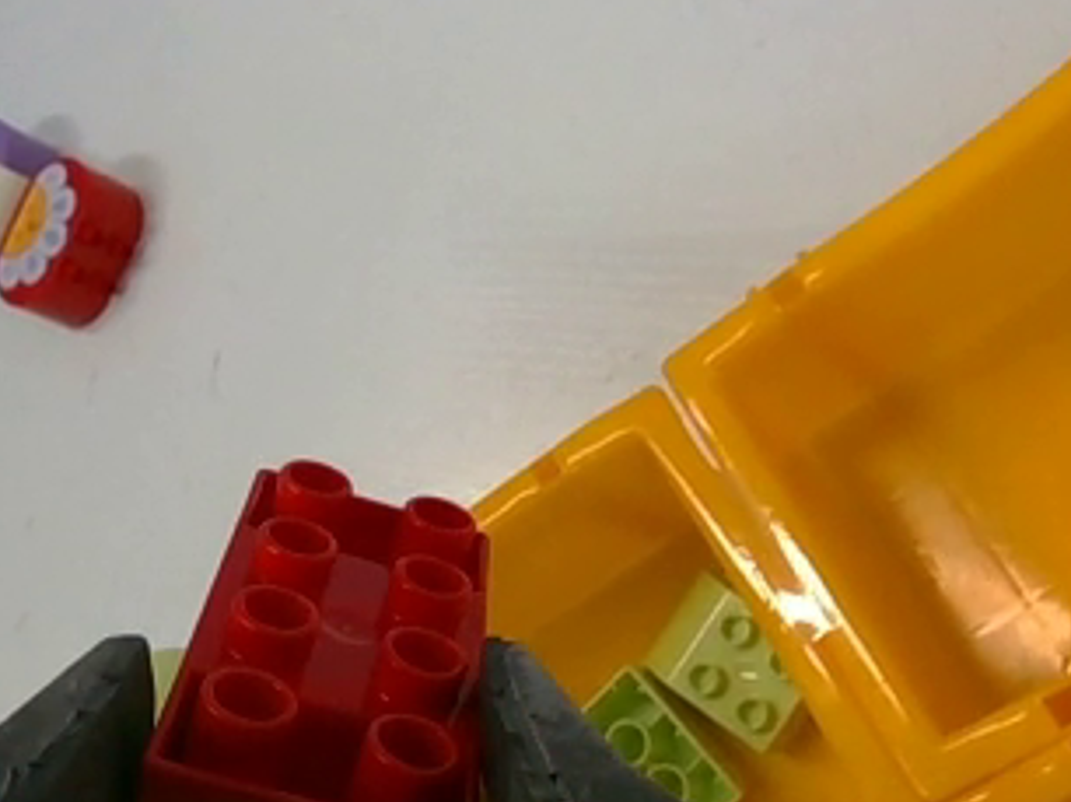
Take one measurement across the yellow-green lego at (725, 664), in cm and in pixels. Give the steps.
True size ≈ 4.3 cm
Edge pixels: (674, 613), (785, 724)
Size in pixels = √((785 − 674)² + (724 − 613)²) = 157 px
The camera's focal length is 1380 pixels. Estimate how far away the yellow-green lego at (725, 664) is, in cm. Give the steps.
Distance = focal length × true size / size in pixels = 1380 × 4.3 / 157 = 37.8 cm
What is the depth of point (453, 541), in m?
0.17
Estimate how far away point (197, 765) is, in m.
0.13
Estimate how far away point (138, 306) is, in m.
0.55
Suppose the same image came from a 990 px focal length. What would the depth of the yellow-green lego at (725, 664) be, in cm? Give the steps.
Distance = focal length × true size / size in pixels = 990 × 4.3 / 157 = 27.1 cm
